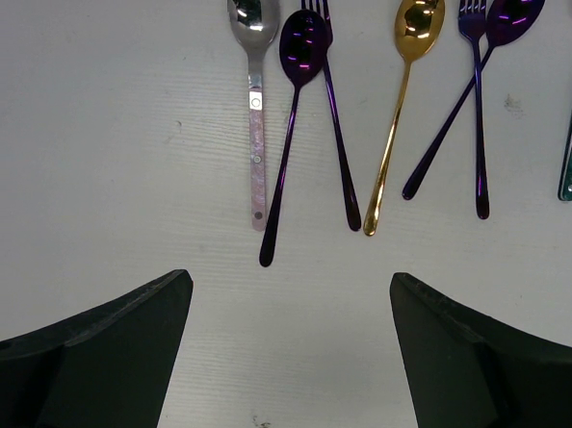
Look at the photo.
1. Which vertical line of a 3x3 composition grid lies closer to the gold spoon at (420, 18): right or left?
Right
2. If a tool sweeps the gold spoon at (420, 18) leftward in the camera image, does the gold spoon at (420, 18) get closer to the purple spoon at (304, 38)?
Yes
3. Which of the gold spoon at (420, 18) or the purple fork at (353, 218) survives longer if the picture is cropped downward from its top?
The purple fork
